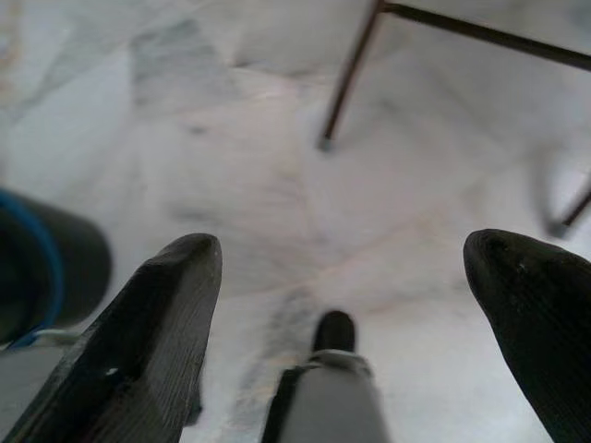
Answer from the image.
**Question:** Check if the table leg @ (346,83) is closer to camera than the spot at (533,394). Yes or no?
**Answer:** No

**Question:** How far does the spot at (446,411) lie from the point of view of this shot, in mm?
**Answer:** 572 mm

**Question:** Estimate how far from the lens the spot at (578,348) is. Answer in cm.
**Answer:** 6.2 cm

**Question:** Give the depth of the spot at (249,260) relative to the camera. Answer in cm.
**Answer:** 65.6 cm

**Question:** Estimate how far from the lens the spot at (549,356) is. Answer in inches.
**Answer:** 2.7 in

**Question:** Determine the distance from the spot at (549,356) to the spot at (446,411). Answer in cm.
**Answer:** 60.0 cm

